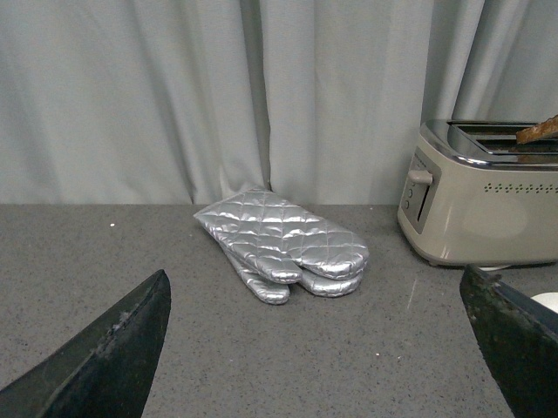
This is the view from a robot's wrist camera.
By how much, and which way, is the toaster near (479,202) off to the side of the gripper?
right 0.257 m
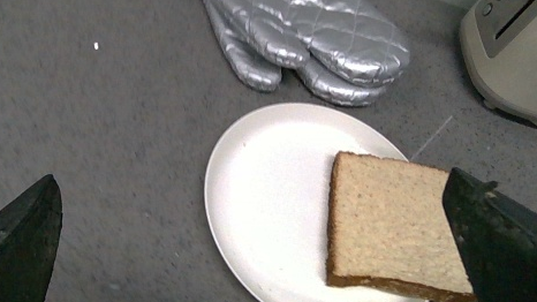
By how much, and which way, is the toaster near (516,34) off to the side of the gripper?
right 0.289 m
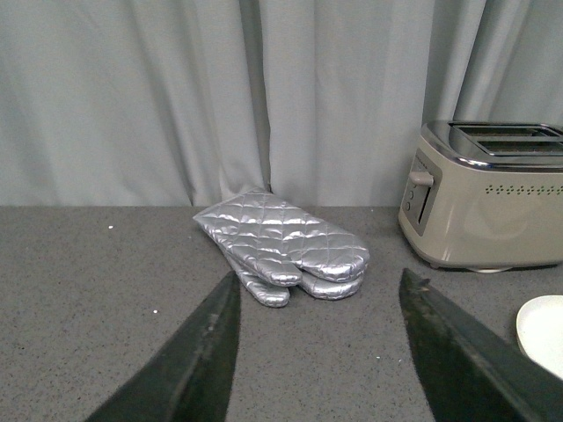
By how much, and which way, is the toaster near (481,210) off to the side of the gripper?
right 0.258 m
